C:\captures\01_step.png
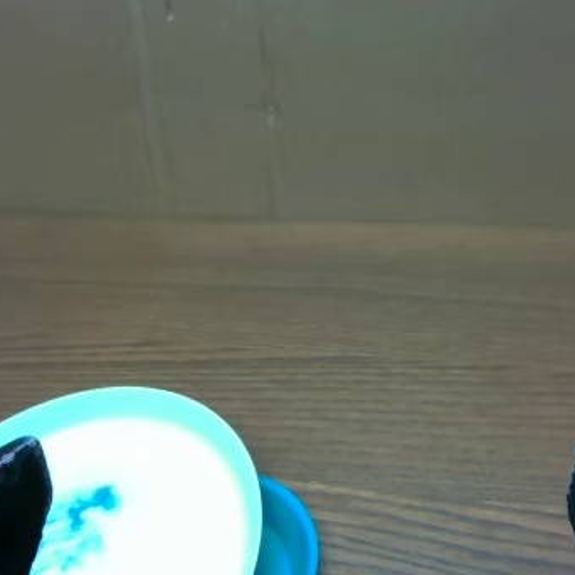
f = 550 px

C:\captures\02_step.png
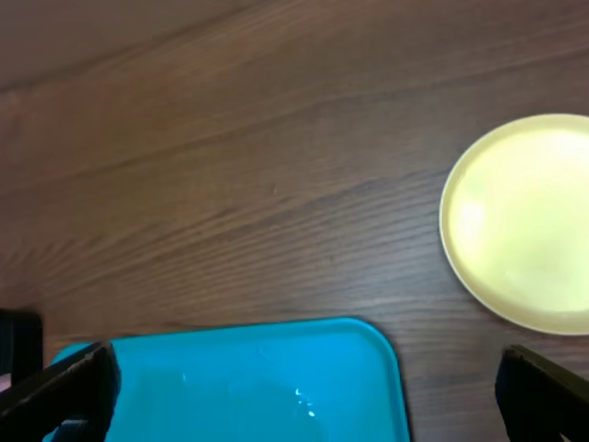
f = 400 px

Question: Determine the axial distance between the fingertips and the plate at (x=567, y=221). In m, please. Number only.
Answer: 0.245

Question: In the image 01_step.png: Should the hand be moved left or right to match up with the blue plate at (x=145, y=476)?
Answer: left

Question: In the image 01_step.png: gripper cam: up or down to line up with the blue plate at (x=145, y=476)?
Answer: down

